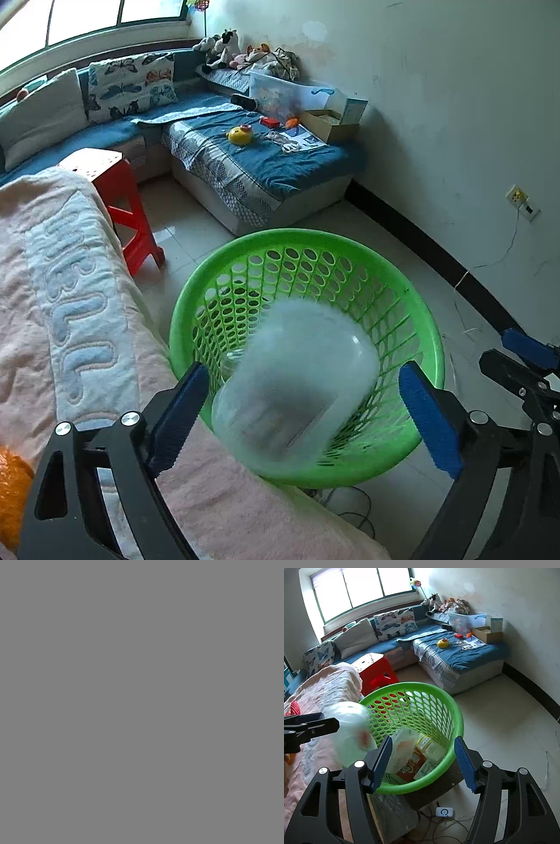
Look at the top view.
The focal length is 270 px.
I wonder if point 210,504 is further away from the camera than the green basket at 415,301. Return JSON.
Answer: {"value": false}
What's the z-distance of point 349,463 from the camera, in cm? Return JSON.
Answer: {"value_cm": 16.8}
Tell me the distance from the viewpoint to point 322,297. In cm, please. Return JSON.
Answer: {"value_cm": 36.9}
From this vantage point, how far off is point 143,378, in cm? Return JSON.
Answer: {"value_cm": 15.1}
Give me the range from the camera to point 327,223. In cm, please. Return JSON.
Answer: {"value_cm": 134.4}
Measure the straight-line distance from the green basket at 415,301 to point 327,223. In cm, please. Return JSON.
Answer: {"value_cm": 111.4}
